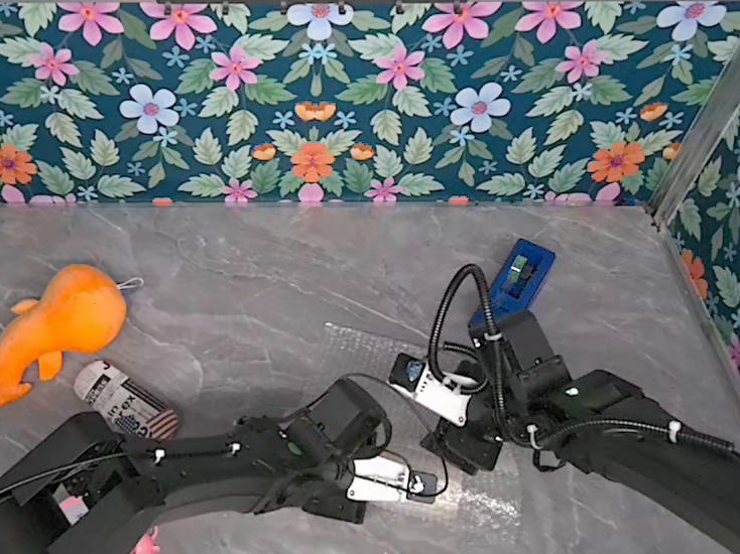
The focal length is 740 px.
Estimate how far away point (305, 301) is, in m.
1.111
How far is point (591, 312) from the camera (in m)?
1.097
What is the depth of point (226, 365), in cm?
103.9
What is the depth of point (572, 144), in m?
1.173
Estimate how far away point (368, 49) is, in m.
1.046
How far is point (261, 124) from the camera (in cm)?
114.3
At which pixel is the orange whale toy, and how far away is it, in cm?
(83, 310), 100.5 cm
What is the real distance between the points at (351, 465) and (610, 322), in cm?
51.3
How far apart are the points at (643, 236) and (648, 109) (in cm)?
20.5
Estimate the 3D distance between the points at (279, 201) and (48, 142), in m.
0.386
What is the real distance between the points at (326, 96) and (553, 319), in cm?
47.3
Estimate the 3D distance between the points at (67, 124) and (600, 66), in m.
0.799
